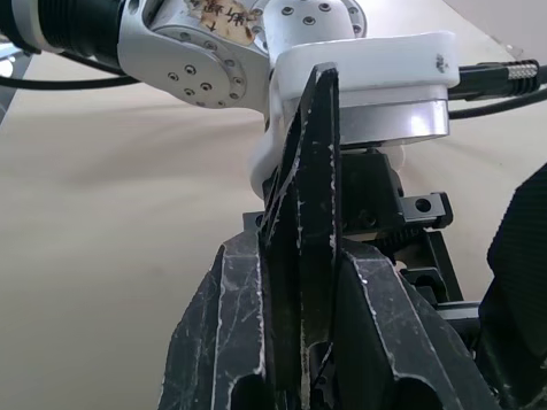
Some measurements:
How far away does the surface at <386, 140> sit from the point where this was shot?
Looks like 13 centimeters.
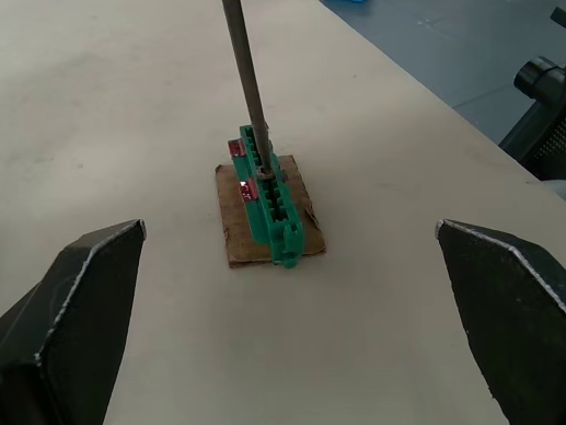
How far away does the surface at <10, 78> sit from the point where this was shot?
Looks like 19 centimeters.
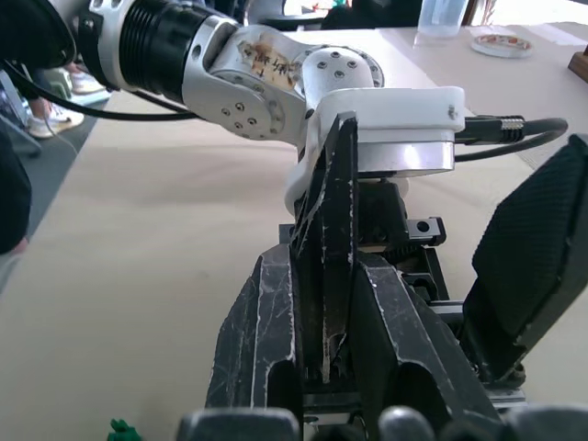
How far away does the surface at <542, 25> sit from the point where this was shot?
Looks like 69 centimeters.
